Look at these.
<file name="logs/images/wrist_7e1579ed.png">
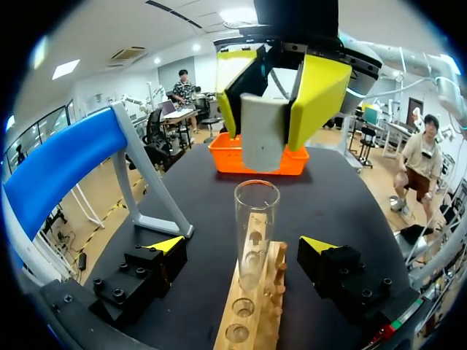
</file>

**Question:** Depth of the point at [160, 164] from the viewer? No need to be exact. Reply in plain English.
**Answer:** Seen from the camera, the point at [160, 164] lies at a depth of 196 centimetres.

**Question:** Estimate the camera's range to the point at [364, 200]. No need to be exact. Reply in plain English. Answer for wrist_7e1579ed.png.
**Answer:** From where the picture was taken, the point at [364, 200] is about 34 centimetres away.

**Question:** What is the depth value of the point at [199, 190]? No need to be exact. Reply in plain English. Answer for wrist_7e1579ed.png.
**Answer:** In camera coordinates, the point at [199, 190] has a depth of 42 centimetres.

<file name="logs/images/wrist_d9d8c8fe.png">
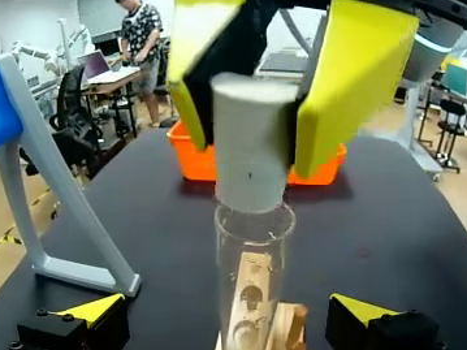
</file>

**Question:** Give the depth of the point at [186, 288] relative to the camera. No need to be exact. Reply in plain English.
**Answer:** The distance between the lens and the point at [186, 288] is 29 centimetres.

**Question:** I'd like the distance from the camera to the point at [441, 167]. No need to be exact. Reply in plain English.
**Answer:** In camera coordinates, the point at [441, 167] has a depth of 207 centimetres.

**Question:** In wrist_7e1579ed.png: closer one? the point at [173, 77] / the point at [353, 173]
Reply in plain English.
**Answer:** Of the point at [173, 77] and the point at [353, 173], the one in front from the camera's view is the point at [353, 173].

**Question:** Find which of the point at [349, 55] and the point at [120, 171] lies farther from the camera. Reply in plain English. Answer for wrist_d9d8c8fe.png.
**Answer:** Out of the point at [349, 55] and the point at [120, 171], the one further from the camera is the point at [120, 171].

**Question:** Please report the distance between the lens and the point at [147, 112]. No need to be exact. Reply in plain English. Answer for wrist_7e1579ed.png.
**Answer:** Along the camera's viewing axis, the point at [147, 112] is 210 centimetres out.

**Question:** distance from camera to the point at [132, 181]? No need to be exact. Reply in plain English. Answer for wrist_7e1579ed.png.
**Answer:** The depth of the point at [132, 181] is 196 centimetres.

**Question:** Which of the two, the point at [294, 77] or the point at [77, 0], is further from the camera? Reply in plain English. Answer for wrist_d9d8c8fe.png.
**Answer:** From the camera's viewpoint, the farther of the point at [294, 77] and the point at [77, 0] is the point at [77, 0].

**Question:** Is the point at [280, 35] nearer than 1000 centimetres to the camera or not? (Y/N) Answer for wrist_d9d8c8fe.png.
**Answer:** Y

